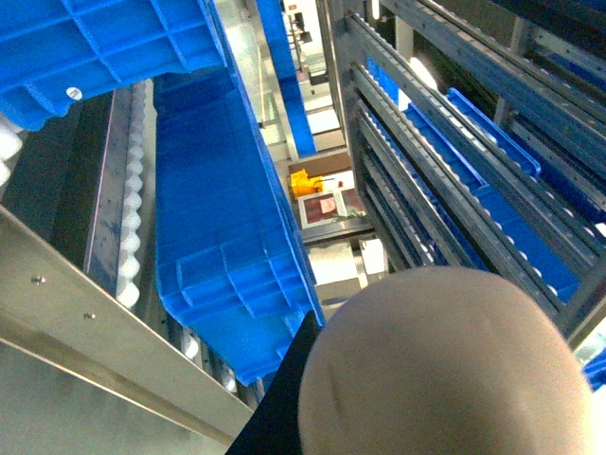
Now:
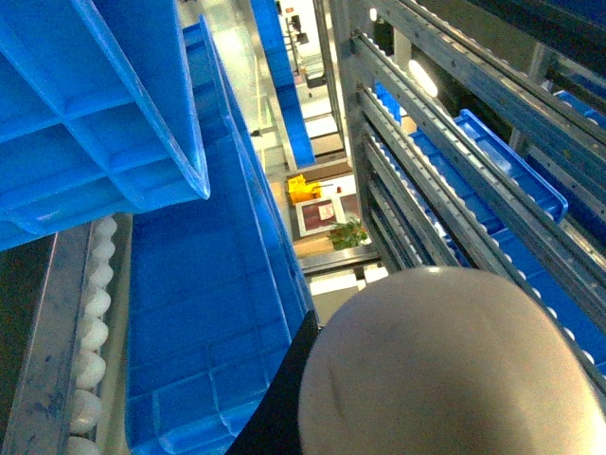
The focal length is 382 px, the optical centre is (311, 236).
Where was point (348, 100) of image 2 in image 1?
[343, 77]
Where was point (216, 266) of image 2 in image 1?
[225, 179]
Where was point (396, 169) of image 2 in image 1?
[387, 140]
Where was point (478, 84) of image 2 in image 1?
[444, 41]
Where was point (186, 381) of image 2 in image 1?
[202, 253]
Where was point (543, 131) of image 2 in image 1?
[492, 73]
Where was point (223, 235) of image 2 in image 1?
[231, 158]
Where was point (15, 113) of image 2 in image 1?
out of view
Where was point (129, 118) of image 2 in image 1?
out of view
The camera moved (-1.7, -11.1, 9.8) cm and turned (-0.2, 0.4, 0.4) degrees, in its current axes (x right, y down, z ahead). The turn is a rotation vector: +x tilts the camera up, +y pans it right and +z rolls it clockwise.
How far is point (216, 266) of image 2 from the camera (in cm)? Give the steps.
In image 1: (225, 179)
Lens distortion: small
Without the rotation = (225, 179) rotated by (0.2, -0.4, -0.4) degrees = (222, 178)
Parallax in y = 178 − 266 = -88 px
Pixels from centre = 178 − 236 = -58 px
Depth = (focal length × move down − pixels from centre × move ahead) ÷ parallax = (382 × (-11.1) − (-58) × 9.8) ÷ (-88) = (-4240.2 − (-568.4)) ÷ (-88) = -3671.8 ÷ (-88) = 41.7 cm
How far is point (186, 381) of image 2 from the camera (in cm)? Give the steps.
In image 1: (202, 253)
Lens distortion: small
Without the rotation = (202, 253) rotated by (0.2, -0.4, -0.4) degrees = (199, 252)
Parallax in y = 252 − 381 = -129 px
Pixels from centre = 252 − 236 = 16 px
Depth = (focal length × move down − pixels from centre × move ahead) ÷ parallax = (382 × (-11.1) − 16 × 9.8) ÷ (-129) = (-4240.2 − 156.8) ÷ (-129) = -4397 ÷ (-129) = 34.1 cm
